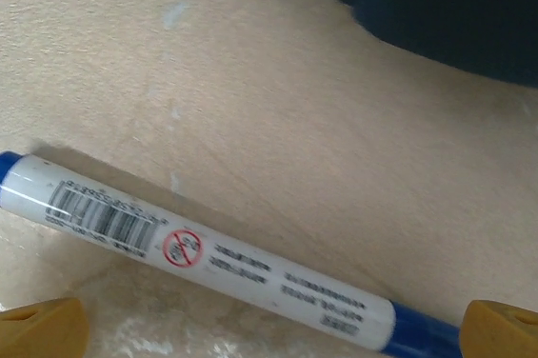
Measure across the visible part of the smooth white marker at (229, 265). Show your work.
Real size ≈ 1.3 cm
Edge pixels: (219, 291), (240, 241)
Size in pixels = √((240 - 219)² + (291 - 241)²) = 54 px
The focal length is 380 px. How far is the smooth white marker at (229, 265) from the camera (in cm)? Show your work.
Depth = focal length × real size / size in pixels = 380 × 1.3 / 54 = 9.1 cm
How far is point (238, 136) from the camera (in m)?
0.098
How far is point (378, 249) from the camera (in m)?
0.104
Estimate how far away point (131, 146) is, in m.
0.096
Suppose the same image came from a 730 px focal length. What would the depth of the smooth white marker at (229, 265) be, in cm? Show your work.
Depth = focal length × real size / size in pixels = 730 × 1.3 / 54 = 17.6 cm
